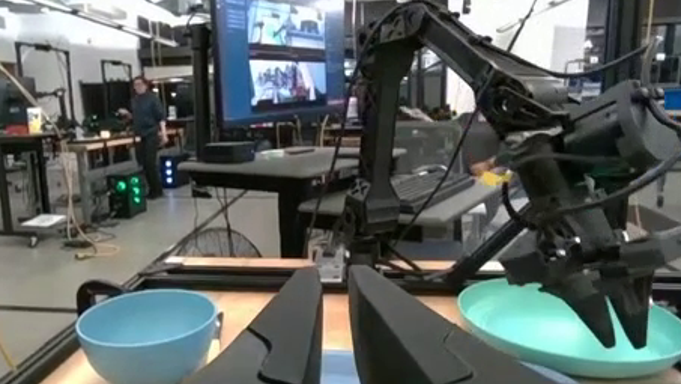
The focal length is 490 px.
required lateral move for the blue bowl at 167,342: left
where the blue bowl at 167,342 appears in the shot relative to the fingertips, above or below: below
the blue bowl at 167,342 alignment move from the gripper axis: 12.5 centimeters to the left and 24.3 centimeters down
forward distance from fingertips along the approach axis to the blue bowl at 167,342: 30.4 centimeters
